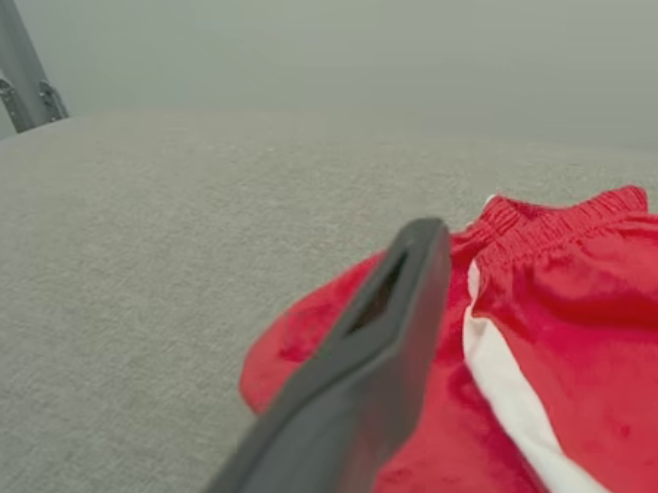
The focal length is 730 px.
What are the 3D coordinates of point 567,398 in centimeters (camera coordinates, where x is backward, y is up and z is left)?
(-21.1, -4.6, -6.9)

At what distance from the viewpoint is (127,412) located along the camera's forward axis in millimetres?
323

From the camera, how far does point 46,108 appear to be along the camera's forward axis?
1.30 m

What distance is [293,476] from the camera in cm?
7.6

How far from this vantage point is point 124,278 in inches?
16.09

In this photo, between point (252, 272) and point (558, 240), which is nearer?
point (558, 240)

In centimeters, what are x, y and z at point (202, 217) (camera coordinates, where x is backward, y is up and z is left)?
(-44.7, 1.7, 6.6)

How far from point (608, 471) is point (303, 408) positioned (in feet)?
0.43

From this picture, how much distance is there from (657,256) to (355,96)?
715 mm

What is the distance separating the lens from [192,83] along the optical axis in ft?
3.56

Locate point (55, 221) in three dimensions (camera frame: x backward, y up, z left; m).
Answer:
(-0.490, 0.016, 0.152)

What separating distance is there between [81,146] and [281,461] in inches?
22.12

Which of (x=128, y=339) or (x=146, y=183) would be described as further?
(x=146, y=183)

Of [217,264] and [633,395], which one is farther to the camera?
[217,264]

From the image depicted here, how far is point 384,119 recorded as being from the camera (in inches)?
35.94

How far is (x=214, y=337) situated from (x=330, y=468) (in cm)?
27.3

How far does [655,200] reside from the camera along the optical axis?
359 millimetres

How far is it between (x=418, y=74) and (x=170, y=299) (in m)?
0.54

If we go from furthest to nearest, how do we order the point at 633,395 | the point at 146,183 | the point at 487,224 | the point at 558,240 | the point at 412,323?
the point at 146,183, the point at 487,224, the point at 558,240, the point at 633,395, the point at 412,323

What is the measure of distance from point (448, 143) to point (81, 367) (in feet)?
0.79

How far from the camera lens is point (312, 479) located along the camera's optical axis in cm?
7.6

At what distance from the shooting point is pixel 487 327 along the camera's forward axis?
0.24 m

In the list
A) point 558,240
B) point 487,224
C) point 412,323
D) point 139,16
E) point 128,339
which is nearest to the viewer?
point 412,323
